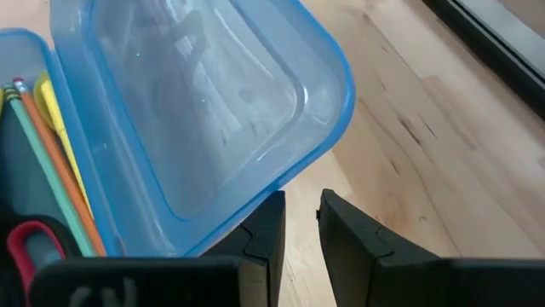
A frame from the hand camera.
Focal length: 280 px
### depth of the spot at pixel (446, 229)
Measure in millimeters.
approximately 210 millimeters

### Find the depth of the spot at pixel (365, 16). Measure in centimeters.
approximately 34.8 centimeters

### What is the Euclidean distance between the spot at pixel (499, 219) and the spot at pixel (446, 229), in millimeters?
approximately 50 millimeters

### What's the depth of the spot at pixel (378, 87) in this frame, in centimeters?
approximately 28.4 centimeters

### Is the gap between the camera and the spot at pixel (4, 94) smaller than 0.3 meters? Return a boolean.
true

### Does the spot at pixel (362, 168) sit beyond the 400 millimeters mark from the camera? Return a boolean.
false

